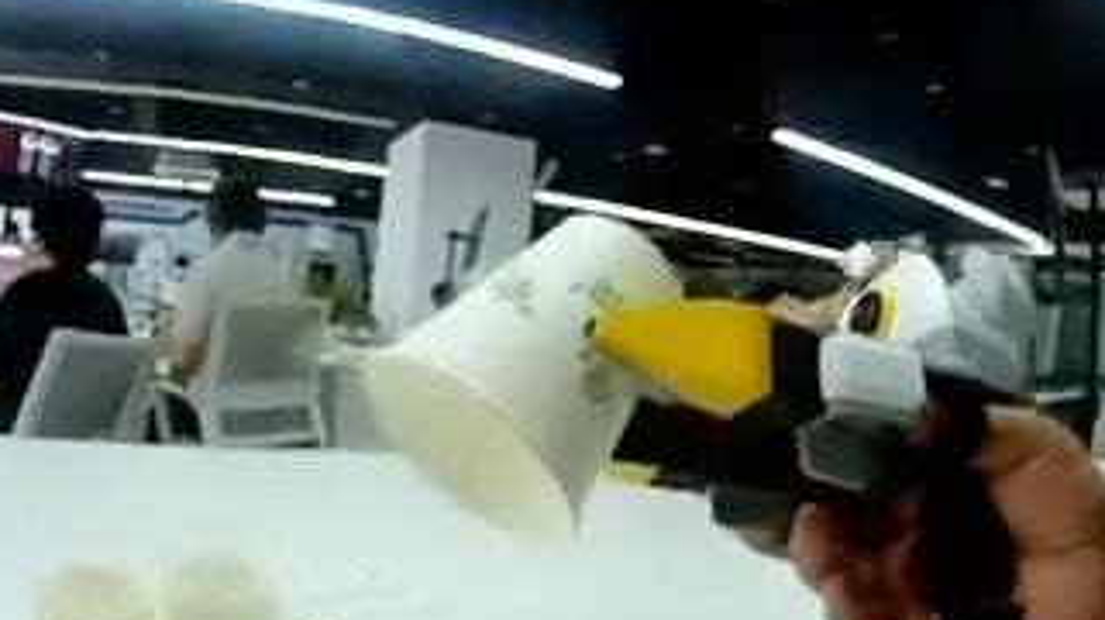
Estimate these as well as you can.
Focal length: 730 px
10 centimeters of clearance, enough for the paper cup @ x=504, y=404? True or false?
True.
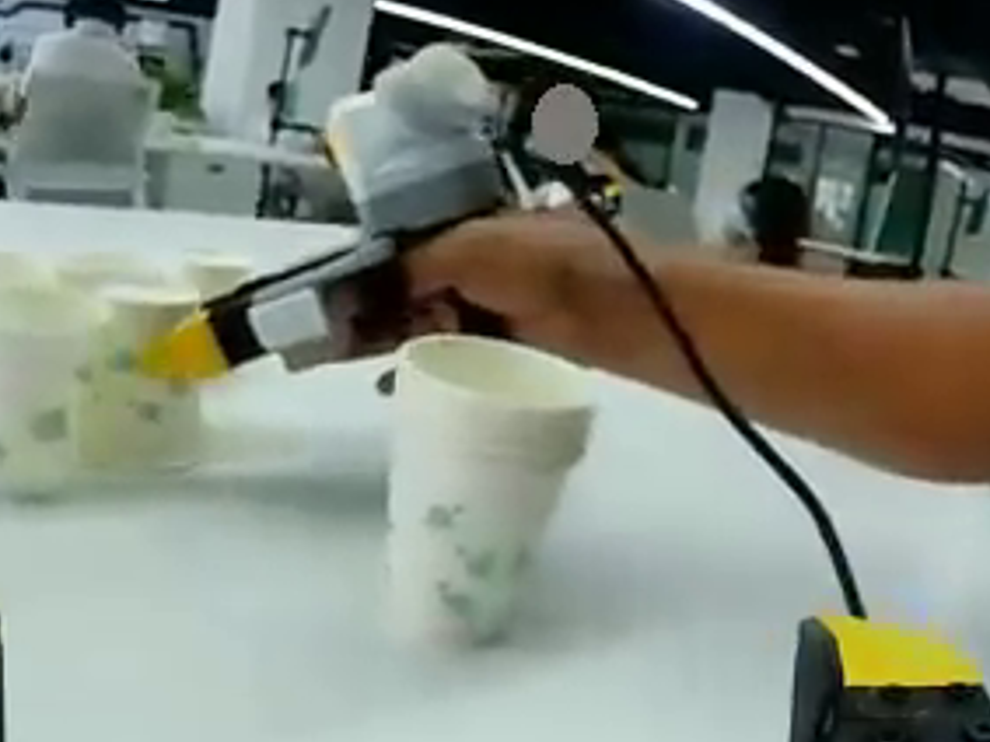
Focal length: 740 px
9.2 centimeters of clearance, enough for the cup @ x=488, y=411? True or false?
True.
